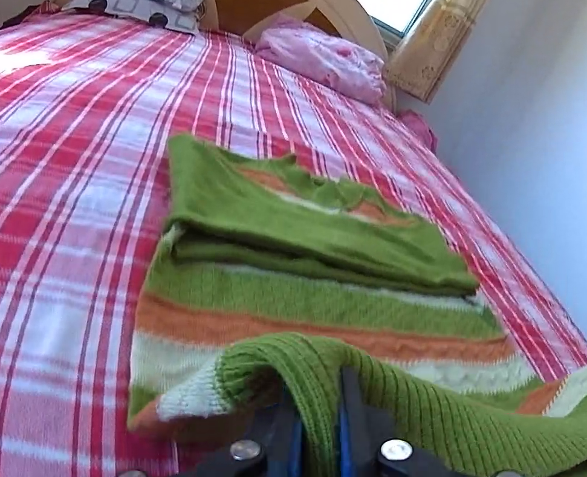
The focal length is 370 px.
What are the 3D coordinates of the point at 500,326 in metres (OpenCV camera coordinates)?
(0.264, 0.107, 0.408)

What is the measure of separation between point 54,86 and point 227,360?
1.912 ft

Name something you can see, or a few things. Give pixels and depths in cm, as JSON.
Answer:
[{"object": "small green knitted sweater", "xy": [307, 246], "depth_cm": 33.8}, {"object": "patterned pillow", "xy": [138, 1], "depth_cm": 117.7}]

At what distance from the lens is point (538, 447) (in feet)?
0.392

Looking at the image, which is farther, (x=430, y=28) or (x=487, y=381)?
(x=430, y=28)

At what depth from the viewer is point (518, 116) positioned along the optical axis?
1822 millimetres

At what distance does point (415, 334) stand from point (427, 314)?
5.2 centimetres

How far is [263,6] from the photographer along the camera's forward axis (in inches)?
60.70

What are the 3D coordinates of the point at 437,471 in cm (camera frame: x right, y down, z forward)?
(3.0, 4.8, 6.1)

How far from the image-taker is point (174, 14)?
1253 millimetres

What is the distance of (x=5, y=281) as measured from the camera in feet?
0.659

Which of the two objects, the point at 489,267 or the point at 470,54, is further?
the point at 470,54

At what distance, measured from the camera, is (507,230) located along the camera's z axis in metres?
1.776

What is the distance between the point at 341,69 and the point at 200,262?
4.375 feet

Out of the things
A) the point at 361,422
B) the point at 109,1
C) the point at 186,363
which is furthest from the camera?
the point at 109,1

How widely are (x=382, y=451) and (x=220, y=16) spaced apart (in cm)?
189.6

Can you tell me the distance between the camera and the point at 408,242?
46.2 cm

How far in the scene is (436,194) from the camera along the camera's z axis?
783 millimetres
